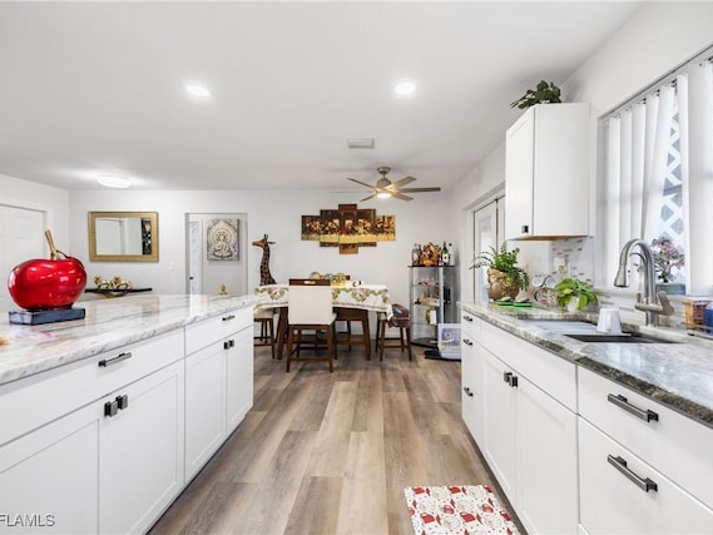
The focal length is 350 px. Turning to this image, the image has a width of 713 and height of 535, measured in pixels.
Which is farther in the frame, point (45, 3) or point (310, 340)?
point (310, 340)

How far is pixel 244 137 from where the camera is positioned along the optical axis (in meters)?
3.28

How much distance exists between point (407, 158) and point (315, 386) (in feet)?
8.42

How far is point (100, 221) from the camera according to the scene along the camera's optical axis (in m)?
5.63

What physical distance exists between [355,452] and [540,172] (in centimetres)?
197

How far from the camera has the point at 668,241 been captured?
152cm

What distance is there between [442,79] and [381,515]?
2.44 metres

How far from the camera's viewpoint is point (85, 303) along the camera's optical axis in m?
2.14

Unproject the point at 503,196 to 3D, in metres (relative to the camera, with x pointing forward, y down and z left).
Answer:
(3.63, -0.75, -1.55)

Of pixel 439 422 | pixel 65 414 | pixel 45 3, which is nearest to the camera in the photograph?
pixel 65 414

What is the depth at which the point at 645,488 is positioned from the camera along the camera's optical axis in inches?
29.2

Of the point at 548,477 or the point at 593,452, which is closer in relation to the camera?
the point at 593,452

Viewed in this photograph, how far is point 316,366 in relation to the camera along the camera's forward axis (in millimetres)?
4050

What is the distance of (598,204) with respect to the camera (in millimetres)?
1913

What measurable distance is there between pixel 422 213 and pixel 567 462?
4.68m

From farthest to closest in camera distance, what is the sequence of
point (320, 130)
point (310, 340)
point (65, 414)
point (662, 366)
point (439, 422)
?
point (310, 340) > point (320, 130) > point (439, 422) > point (65, 414) > point (662, 366)

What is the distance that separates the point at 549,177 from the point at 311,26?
1490 mm

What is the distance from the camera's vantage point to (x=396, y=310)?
473 cm

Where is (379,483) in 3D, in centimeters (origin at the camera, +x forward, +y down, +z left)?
(182, 112, -12)

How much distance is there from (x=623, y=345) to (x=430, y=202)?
15.1 ft

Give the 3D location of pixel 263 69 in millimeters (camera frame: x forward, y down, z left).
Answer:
(2132, -1196, 558)

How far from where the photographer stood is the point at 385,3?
5.13ft

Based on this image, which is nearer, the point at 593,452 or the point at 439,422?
the point at 593,452
